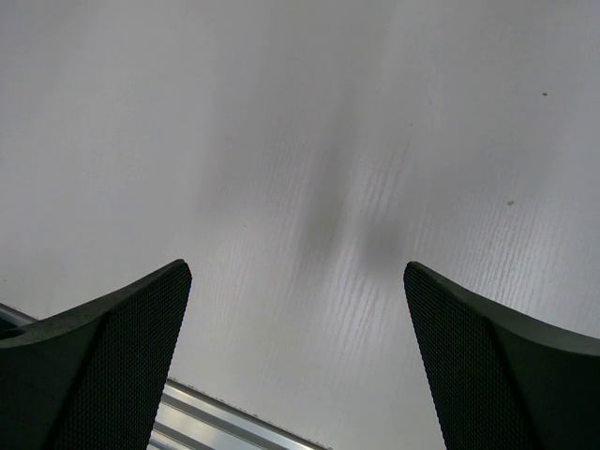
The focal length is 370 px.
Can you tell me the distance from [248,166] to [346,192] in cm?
8.1

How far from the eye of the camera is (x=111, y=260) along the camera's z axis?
337mm

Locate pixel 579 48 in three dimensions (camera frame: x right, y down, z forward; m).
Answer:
(0.172, -0.109, 0.225)

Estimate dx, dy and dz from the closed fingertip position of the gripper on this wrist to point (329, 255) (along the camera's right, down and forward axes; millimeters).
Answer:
(24, 5, 128)

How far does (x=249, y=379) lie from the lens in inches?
11.95

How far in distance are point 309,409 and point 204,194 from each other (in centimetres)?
19.3

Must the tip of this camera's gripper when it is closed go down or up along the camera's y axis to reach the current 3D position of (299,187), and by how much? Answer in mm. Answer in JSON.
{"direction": "up", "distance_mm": 47}

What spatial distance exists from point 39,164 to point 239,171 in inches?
8.47

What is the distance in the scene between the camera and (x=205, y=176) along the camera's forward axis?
0.304m

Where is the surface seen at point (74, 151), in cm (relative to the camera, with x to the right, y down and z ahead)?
(-21.3, -6.9, 34.1)

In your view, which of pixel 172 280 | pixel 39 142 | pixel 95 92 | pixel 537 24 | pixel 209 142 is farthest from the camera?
pixel 39 142

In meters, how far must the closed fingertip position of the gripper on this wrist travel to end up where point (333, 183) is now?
0.136

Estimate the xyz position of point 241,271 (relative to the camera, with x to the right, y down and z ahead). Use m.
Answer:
(-0.049, 0.038, 0.300)

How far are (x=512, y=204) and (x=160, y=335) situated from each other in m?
0.227

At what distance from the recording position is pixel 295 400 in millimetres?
293

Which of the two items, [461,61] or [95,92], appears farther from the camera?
[95,92]

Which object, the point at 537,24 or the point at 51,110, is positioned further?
the point at 51,110

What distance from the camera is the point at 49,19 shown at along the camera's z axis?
0.340 metres

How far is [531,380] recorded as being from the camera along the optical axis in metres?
0.067

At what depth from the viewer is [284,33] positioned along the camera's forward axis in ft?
0.909

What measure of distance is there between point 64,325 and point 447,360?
0.099m

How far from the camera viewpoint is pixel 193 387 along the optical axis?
320 mm

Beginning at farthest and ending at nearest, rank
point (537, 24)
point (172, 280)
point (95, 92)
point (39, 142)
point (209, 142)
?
point (39, 142) > point (95, 92) > point (209, 142) > point (537, 24) > point (172, 280)

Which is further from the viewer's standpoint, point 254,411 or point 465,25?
point 254,411

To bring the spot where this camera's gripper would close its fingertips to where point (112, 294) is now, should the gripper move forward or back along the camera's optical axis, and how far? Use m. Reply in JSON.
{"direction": "back", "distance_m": 0.045}

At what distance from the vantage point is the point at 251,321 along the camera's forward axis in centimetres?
30.0

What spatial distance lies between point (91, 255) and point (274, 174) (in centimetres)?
19.8
